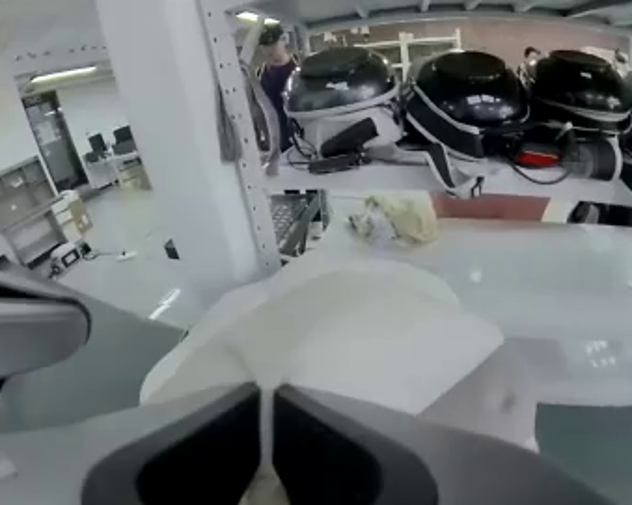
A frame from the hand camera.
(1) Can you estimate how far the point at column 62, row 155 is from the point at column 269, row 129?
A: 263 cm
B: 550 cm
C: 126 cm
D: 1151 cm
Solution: B
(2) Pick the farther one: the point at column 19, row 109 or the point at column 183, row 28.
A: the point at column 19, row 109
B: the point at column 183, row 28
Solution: A
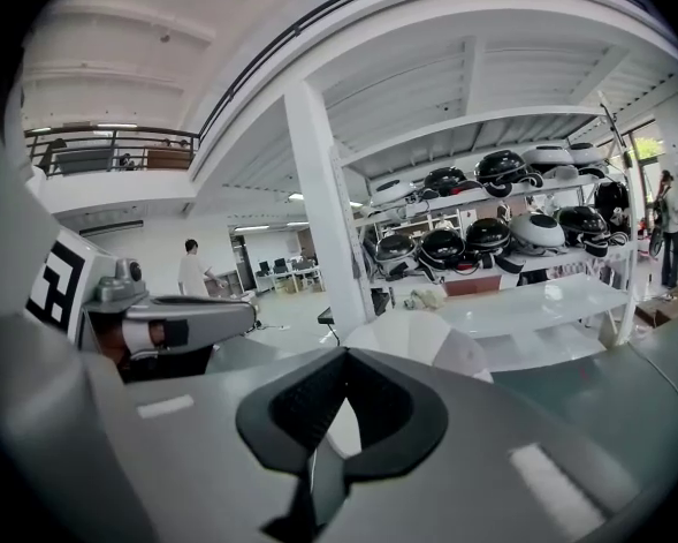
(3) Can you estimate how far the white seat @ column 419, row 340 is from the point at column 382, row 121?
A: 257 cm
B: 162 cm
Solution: A
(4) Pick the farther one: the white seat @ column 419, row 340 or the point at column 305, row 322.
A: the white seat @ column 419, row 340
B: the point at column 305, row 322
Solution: B
